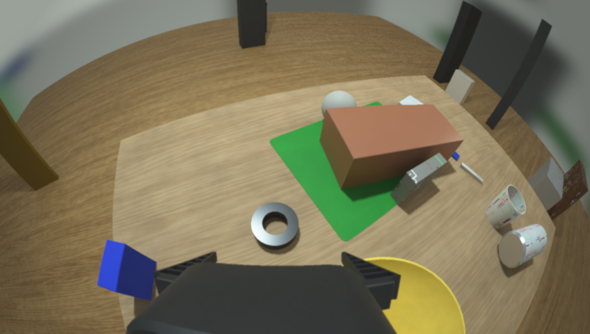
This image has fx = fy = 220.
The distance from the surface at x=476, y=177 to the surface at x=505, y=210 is 112 millimeters.
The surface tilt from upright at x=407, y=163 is 0 deg.
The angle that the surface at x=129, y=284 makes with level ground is 90 deg.
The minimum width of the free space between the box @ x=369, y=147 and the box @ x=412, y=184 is 8 millimeters.
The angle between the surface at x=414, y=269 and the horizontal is 65 deg.
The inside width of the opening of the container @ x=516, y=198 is 60 millimeters.
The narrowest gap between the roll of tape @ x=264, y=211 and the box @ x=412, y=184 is 154 millimeters.
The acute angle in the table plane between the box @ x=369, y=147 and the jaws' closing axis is 14 deg.
